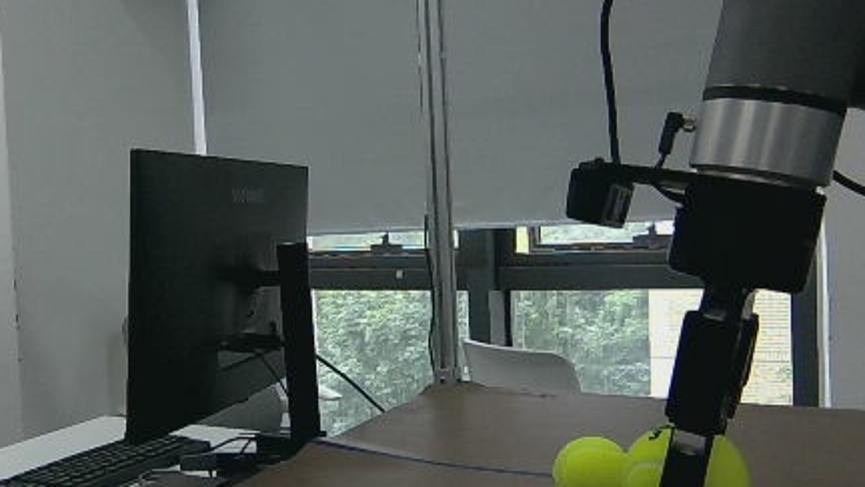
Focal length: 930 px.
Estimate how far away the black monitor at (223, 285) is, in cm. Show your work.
True size ~ 31.1 cm
Edges: (223, 159), (223, 407)
Size in pixels = 407 - 159 = 248 px
Distance = focal length * true size / size in pixels = 930 * 31.1 / 248 = 116.6 cm
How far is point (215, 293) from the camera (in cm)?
114.1
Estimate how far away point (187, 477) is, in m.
1.104
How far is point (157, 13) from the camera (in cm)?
278.8
